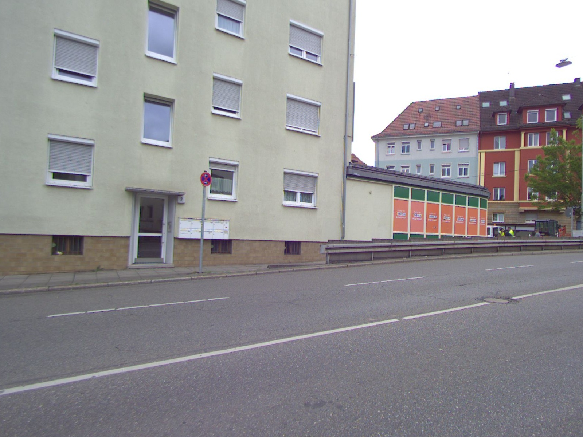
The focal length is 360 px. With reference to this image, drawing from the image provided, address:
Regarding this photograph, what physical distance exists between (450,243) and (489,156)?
36.9 m

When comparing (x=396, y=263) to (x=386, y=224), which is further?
(x=386, y=224)

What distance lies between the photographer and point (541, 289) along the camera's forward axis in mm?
7704

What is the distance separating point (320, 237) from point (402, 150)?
4072cm

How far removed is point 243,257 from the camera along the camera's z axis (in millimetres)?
13382

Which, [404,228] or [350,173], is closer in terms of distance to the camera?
[350,173]

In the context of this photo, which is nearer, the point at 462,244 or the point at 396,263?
the point at 396,263

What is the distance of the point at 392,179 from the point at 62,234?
43.7 feet

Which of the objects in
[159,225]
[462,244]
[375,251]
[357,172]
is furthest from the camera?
[462,244]

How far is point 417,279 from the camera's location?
9.27m

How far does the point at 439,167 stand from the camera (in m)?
49.1

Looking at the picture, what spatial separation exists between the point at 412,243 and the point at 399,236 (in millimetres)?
2286

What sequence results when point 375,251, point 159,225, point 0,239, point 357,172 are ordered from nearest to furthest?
point 0,239, point 159,225, point 375,251, point 357,172

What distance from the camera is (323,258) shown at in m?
12.9

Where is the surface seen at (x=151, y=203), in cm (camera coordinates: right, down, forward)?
(-617, -63, 1631)

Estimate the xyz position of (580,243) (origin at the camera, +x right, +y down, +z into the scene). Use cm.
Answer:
(1872, 154, 2219)

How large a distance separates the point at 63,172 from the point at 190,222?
3819 mm

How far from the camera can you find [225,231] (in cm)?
1289

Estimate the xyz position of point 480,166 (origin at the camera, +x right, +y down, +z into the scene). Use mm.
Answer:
(25462, -6676, 46831)

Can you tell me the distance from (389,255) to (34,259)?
11.9m

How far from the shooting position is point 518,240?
18.8 meters

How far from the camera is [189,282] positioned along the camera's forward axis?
933 centimetres

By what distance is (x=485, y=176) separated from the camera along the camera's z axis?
46.5 m
